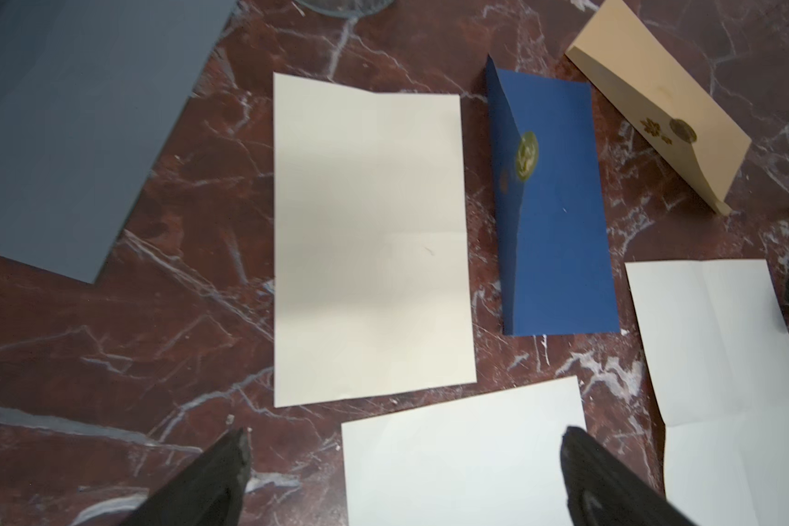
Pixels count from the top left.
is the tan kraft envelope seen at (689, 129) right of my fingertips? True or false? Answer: True.
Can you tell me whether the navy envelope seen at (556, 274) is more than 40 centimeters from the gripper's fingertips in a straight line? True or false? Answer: False.
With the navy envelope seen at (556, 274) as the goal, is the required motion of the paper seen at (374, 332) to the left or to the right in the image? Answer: Right.
